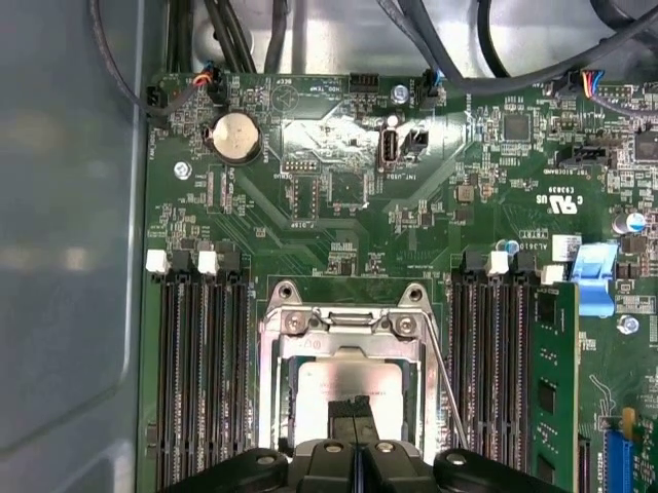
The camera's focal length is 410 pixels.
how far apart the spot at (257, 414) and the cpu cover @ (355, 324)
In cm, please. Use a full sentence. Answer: As the crow flies, the spot at (257, 414) to the cpu cover @ (355, 324) is 5.7 cm.
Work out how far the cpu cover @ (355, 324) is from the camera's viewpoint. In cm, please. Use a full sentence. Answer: The cpu cover @ (355, 324) sits 17.0 cm from the camera.
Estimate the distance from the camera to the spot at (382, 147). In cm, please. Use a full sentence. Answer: The camera is separated from the spot at (382, 147) by 16.7 cm.
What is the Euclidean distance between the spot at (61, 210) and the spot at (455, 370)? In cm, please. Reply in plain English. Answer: Straight-line distance, the spot at (61, 210) to the spot at (455, 370): 15.9 cm.
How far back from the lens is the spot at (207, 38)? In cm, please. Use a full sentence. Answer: In camera coordinates, the spot at (207, 38) has a depth of 19.6 cm.
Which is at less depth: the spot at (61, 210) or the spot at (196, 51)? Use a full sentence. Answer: Between the spot at (61, 210) and the spot at (196, 51), the one more in the foreground is the spot at (61, 210).
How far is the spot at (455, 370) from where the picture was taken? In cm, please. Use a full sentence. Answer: The estimated depth of the spot at (455, 370) from the camera is 17.2 cm.
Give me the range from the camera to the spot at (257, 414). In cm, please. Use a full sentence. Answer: The camera is separated from the spot at (257, 414) by 17.3 cm.
